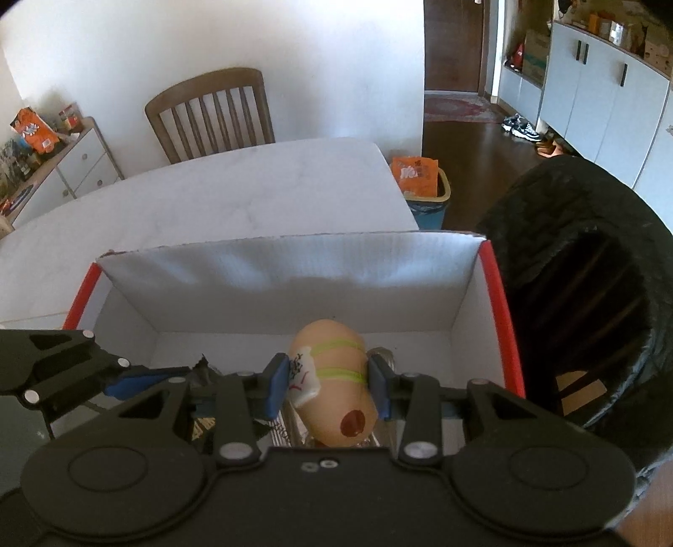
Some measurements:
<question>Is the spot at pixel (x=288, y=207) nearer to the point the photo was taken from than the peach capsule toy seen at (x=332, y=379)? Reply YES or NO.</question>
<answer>NO</answer>
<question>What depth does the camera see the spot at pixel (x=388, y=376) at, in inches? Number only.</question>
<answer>4.3</answer>
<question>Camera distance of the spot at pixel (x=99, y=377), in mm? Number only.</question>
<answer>117</answer>
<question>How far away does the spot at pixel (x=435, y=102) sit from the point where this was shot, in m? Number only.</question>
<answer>2.164</answer>
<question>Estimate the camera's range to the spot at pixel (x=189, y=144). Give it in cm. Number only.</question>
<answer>103.3</answer>
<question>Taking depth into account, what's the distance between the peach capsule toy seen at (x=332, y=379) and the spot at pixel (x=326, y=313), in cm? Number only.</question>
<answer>10.3</answer>
